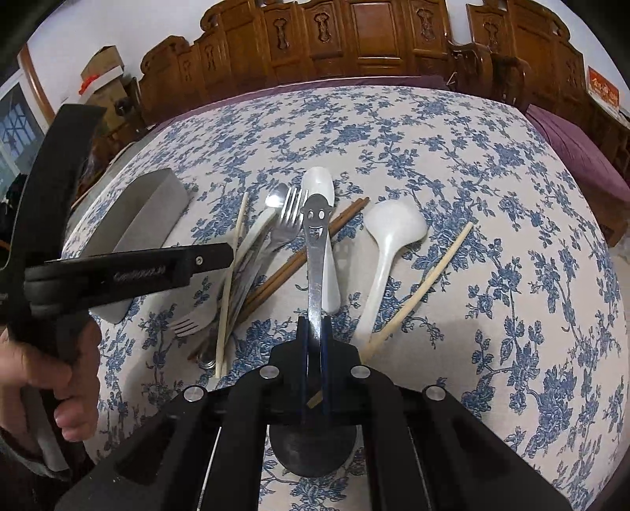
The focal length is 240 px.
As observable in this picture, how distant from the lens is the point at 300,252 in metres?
0.199

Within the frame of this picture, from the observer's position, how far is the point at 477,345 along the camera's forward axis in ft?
0.429

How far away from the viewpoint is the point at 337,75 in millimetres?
891

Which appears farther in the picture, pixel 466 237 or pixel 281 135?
pixel 281 135

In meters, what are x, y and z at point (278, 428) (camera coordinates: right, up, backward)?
(-0.017, -0.080, -0.098)

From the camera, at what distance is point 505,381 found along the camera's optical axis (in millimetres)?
110

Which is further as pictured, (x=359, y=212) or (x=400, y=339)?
(x=359, y=212)

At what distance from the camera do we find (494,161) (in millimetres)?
225

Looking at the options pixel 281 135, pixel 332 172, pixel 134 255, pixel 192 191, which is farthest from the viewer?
pixel 281 135

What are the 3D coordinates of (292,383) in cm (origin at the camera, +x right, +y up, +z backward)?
(-0.7, -4.1, -7.6)

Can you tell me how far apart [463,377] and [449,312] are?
48mm

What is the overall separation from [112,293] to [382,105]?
0.462 m

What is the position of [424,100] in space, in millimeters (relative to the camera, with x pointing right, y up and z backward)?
(214, 319, -353)

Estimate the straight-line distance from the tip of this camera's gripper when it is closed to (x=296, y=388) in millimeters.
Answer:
56

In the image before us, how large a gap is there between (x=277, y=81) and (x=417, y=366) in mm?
1358

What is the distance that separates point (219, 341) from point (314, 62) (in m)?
1.260

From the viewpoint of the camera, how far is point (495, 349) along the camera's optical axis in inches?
4.91

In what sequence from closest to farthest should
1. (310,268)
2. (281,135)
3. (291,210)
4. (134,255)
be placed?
(134,255) → (310,268) → (291,210) → (281,135)

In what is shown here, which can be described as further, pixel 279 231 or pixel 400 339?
pixel 279 231

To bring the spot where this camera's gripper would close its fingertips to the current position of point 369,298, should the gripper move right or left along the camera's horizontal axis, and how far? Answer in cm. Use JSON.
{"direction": "right", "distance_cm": 3.8}

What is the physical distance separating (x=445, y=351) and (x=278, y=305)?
124 millimetres

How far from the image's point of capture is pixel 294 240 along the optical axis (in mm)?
214

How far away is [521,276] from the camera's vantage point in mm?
146

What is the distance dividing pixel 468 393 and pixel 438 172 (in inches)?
8.62

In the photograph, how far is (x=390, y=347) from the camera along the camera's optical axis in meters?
0.147

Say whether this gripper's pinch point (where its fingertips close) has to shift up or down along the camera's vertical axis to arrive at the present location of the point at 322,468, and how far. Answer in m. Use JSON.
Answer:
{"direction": "down", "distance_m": 0.062}

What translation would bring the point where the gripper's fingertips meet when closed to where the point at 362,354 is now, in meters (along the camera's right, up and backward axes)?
(0.030, -0.020, -0.017)
